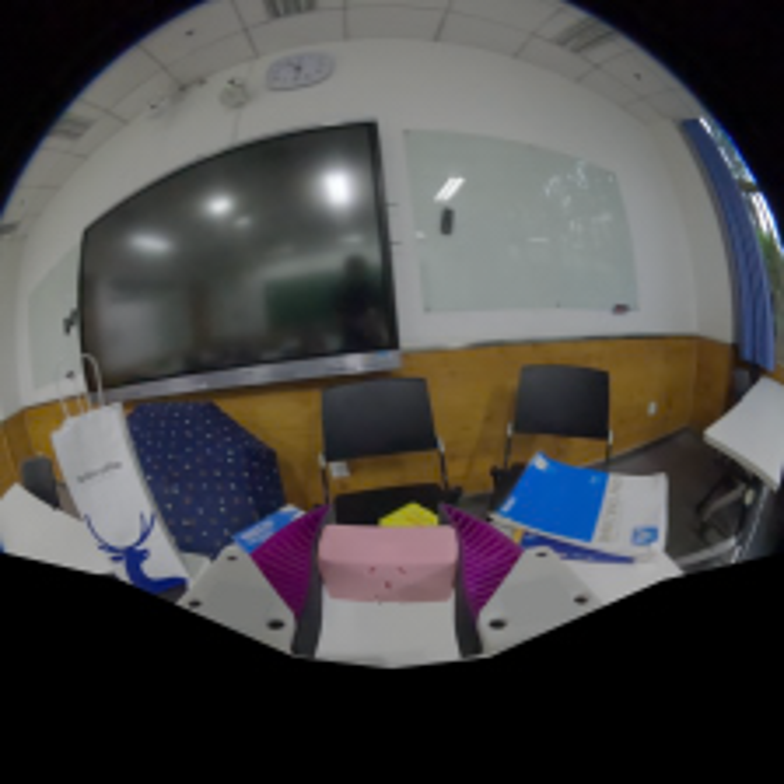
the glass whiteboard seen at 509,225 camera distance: 126.3 cm
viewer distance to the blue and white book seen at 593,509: 40.0 cm
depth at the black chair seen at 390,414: 117.2 cm
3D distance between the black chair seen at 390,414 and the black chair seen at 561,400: 72.4 cm
